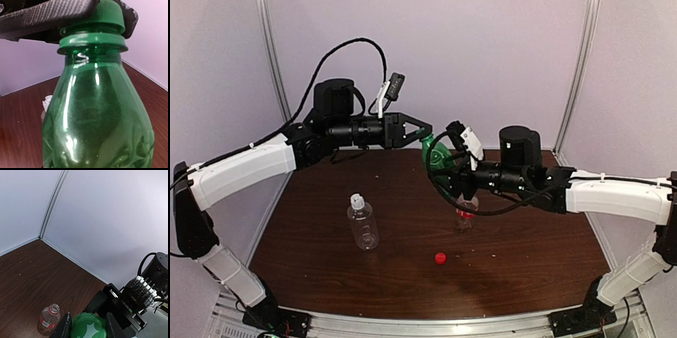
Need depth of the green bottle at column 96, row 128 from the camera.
5.5 cm.
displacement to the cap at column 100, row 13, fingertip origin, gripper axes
Right by 0.2 cm, then up by 9.4 cm, then forward by 0.2 cm.
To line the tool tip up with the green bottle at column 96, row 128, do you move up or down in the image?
Up.
